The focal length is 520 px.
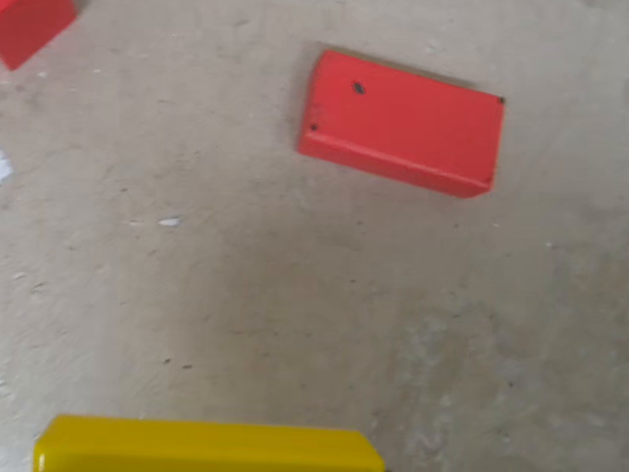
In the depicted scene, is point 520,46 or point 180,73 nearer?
point 180,73

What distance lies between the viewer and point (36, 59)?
160 millimetres

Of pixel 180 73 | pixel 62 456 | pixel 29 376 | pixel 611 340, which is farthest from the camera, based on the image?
pixel 611 340

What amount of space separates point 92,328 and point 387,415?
9.6 centimetres

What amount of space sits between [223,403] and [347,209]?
71 mm

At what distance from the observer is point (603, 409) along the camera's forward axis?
19.5 centimetres

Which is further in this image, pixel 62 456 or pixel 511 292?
pixel 511 292

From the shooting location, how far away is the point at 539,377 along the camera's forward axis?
0.191 metres

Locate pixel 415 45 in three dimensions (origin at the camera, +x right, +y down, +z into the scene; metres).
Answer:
(0.033, -0.063, 0.195)

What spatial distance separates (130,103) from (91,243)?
4.6 cm

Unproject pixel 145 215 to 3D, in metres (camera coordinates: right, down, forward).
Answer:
(-0.056, -0.006, 0.164)

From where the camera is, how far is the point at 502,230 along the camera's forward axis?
0.634 ft

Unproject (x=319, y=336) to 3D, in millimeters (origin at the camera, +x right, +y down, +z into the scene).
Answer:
(0, 30, 173)

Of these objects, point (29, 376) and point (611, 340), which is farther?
point (611, 340)

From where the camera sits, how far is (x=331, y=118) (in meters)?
0.167

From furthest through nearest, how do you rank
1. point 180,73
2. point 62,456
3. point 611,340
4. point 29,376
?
point 611,340 > point 180,73 > point 29,376 > point 62,456

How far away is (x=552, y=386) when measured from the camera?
7.53 inches

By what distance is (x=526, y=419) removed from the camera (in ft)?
0.616

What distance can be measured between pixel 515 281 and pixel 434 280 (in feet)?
0.089

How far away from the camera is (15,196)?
15.3 cm

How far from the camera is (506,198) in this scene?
0.195m

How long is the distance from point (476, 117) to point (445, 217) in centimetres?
3.1

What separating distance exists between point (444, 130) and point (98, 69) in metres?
0.114
